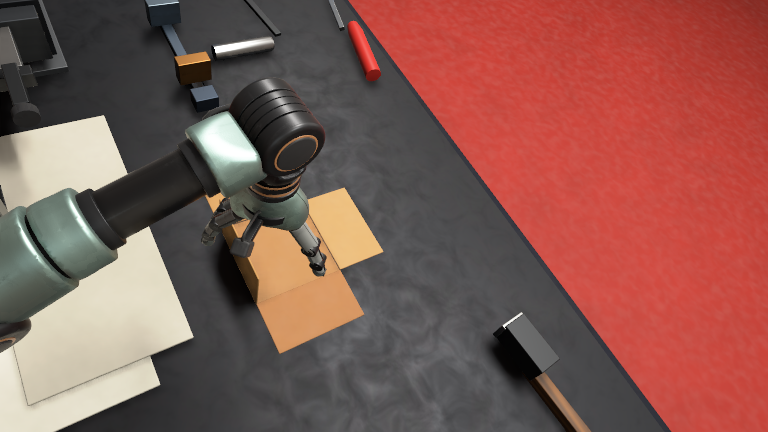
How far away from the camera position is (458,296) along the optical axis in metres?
1.026

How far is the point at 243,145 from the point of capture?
453 millimetres

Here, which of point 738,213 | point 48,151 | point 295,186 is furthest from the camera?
point 738,213

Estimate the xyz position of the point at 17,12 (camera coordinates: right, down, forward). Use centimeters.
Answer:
(-69.4, -38.5, 97.6)

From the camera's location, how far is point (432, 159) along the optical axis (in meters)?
1.212

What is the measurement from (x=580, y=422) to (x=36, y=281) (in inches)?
33.92

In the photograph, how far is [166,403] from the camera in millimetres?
800

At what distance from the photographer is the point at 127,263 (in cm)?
89.5

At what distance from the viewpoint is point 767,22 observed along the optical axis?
13.086 ft

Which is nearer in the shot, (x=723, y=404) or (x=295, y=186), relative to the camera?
(x=295, y=186)

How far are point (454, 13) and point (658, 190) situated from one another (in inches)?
59.73

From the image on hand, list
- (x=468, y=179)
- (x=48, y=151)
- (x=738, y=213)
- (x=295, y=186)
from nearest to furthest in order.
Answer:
(x=295, y=186)
(x=48, y=151)
(x=468, y=179)
(x=738, y=213)

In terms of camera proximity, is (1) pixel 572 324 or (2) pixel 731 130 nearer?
(1) pixel 572 324

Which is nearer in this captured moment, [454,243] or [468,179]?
[454,243]

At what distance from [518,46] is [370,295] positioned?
2488 mm

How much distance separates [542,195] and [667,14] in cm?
224.2

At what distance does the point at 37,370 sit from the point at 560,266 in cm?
192.5

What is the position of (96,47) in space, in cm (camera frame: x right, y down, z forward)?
(-64.6, -37.9, 115.8)

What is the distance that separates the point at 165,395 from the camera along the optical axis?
2.643ft

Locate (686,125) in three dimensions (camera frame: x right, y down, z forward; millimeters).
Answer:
(1757, -526, 2994)

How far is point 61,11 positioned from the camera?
1.193m

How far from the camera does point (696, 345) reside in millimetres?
2154

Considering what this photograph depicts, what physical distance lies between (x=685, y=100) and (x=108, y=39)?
315.8cm
